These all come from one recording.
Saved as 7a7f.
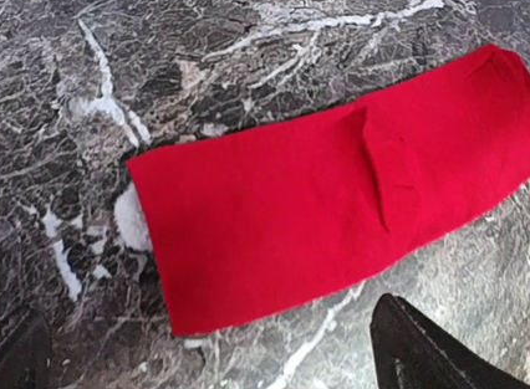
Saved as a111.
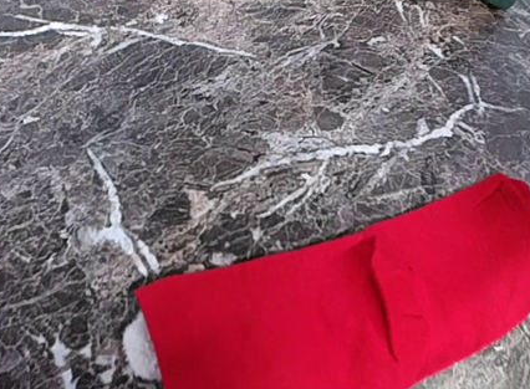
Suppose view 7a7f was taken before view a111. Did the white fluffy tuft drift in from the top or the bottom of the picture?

the top

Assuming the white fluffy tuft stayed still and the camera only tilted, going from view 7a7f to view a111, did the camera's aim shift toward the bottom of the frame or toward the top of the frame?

toward the top of the frame

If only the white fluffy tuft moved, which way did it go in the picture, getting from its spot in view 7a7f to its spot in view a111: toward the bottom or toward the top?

toward the bottom

